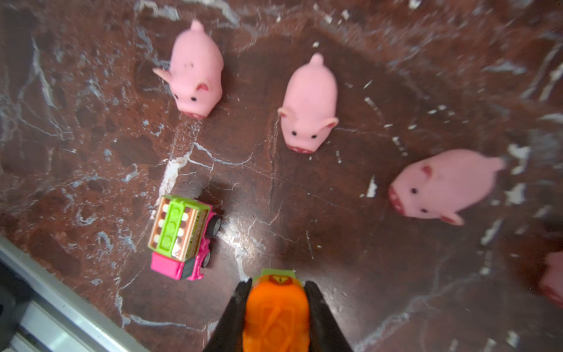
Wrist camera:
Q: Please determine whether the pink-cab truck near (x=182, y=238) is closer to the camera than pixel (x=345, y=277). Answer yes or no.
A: Yes.
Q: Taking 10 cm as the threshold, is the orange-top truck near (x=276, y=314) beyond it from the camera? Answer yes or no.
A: No.
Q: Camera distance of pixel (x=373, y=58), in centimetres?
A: 12.9 cm.
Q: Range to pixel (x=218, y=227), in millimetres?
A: 139 mm.
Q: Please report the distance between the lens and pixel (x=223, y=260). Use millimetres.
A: 142 mm.
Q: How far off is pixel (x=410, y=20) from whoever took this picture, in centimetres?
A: 12.7 cm.
